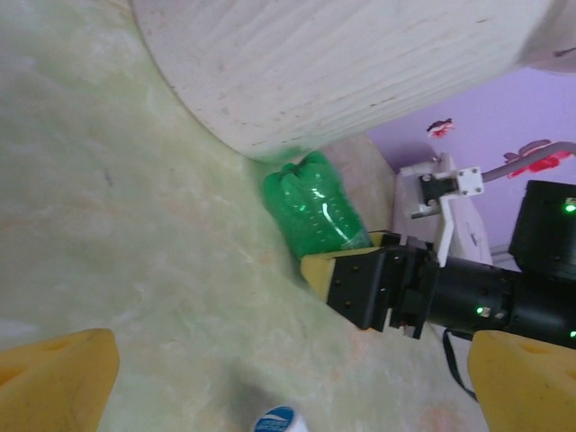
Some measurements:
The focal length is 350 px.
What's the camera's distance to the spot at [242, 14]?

20.5 cm

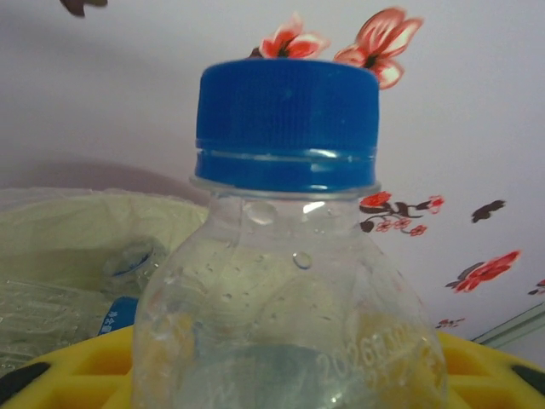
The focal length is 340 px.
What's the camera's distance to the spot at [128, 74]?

22.1 cm

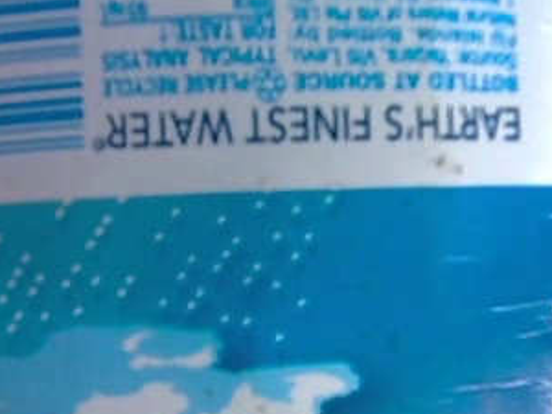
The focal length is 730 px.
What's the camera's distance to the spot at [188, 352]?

5.3 cm

